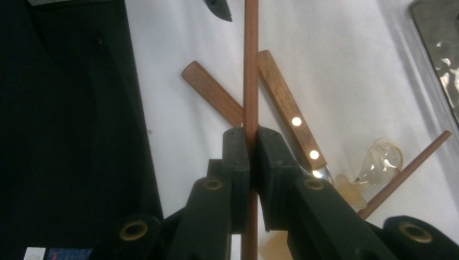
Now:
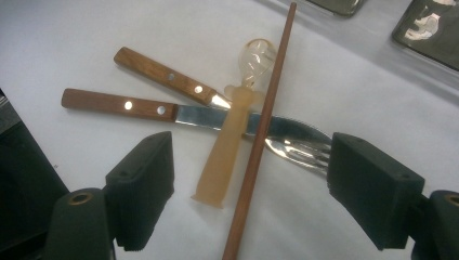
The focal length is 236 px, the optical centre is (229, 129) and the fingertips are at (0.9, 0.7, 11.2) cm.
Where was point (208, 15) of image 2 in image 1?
[359, 68]
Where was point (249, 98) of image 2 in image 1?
[353, 199]
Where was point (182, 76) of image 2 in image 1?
[306, 128]
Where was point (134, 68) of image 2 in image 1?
[266, 84]
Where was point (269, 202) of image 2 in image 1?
out of view
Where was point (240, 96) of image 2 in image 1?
[347, 193]
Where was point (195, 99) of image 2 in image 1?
[305, 160]
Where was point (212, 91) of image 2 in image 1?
[324, 164]
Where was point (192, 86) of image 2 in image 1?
[310, 146]
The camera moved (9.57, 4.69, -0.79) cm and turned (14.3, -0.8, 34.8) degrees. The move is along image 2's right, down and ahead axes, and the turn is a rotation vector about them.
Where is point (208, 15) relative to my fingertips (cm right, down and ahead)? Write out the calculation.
Same point in image 1: (359, 68)
Lens distortion: small
With the camera's turn undone = (359, 68) rotated by (-14.3, 0.8, -34.8) degrees = (316, 65)
Parallax in x = 316 - 208 = 108 px
Pixels from centre = 316 - 229 = 87 px
Depth = (focal length × move right - pixels from centre × move ahead) / parallax = (236 × 9.57 - 87 × (-0.79)) / 108 = (2258.52 - (-68.73)) / 108 = 2327.25 / 108 = 21.5 cm
Right of the camera = (x - centre x) × depth / focal length = (208 - 229) × 21.5 / 236 = -1.9 cm
Down from the camera = (y - centre y) × depth / focal length = (15 - 129) × 21.5 / 236 = -10.4 cm
From the fingertips = (right, down, depth) - fingertips = (-1.9, -10.4, 21.5) - (0.9, 0.7, 11.2) = (-2.8, -11.1, 10.3) cm
Between the fingers? no
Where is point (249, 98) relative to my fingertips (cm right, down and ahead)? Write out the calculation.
Same point in image 1: (353, 199)
Lens distortion: small
With the camera's turn undone = (353, 199) rotated by (-14.3, 0.8, -34.8) degrees = (403, 171)
Parallax in x = 403 - 249 = 154 px
Pixels from centre = 403 - 229 = 174 px
Depth = (focal length × move right - pixels from centre × move ahead) / parallax = (236 × 9.57 - 174 × (-0.79)) / 154 = (2258.52 - (-137.46)) / 154 = 2395.98 / 154 = 15.6 cm
Right of the camera = (x - centre x) × depth / focal length = (249 - 229) × 15.6 / 236 = 1.3 cm
Down from the camera = (y - centre y) × depth / focal length = (98 - 129) × 15.6 / 236 = -2.0 cm
From the fingertips = (right, down, depth) - fingertips = (1.3, -2.0, 15.6) - (0.9, 0.7, 11.2) = (0.4, -2.7, 4.4) cm
Between the fingers? no
